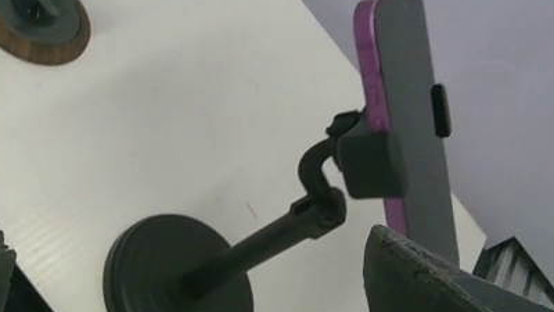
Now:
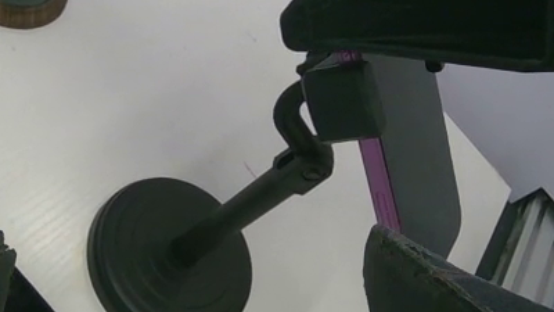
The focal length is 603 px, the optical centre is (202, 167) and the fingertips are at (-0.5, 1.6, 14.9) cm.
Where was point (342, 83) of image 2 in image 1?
[372, 147]
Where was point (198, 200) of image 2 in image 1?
[208, 238]
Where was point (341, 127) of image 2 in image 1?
[369, 185]
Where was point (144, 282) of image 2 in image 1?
out of view
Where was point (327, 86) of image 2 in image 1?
[359, 149]
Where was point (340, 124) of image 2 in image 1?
[368, 182]
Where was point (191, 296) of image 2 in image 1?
out of view
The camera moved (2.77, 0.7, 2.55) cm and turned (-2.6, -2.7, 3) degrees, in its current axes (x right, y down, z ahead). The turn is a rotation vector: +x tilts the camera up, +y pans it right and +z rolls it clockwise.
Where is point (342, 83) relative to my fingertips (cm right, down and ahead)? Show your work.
Same point in image 1: (372, 147)
Lens distortion: small
Corrected for the turn = (372, 147) rotated by (2.6, 2.7, -3) degrees = (402, 109)
Shift in x = 402 - 342 = 60 px
Pixels from centre = 402 - 202 = 200 px
Depth = (focal length * move right - pixels from centre * move ahead) / shift = (603 * 2.77 - 200 * 2.55) / 60 = (1670.31 - 510) / 60 = 1160.31 / 60 = 19.3 cm
Right of the camera = (x - centre x) * depth / focal length = (342 - 202) * 19.3 / 603 = 4.5 cm
Down from the camera = (y - centre y) * depth / focal length = (83 - 167) * 19.3 / 603 = -2.7 cm
From the fingertips = (right, down, depth) - fingertips = (4.5, -2.7, 19.3) - (-0.5, 1.6, 14.9) = (5.0, -4.3, 4.4) cm
Is that point where the fingertips would close? no
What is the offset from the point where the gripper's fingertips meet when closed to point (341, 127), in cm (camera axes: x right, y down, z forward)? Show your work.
Same point in image 1: (369, 185)
Lens distortion: small
Corrected for the turn = (369, 185) rotated by (2.6, 2.7, -3) degrees = (400, 148)
Shift in x = 400 - 341 = 59 px
Pixels from centre = 400 - 202 = 198 px
Depth = (focal length * move right - pixels from centre * move ahead) / shift = (603 * 2.77 - 198 * 2.55) / 59 = (1670.31 - 504.9) / 59 = 1165.41 / 59 = 19.8 cm
Right of the camera = (x - centre x) * depth / focal length = (341 - 202) * 19.8 / 603 = 4.6 cm
Down from the camera = (y - centre y) * depth / focal length = (127 - 167) * 19.8 / 603 = -1.3 cm
From the fingertips = (right, down, depth) - fingertips = (4.6, -1.3, 19.8) - (-0.5, 1.6, 14.9) = (5.1, -2.9, 4.9) cm
Is that point where the fingertips would close? no
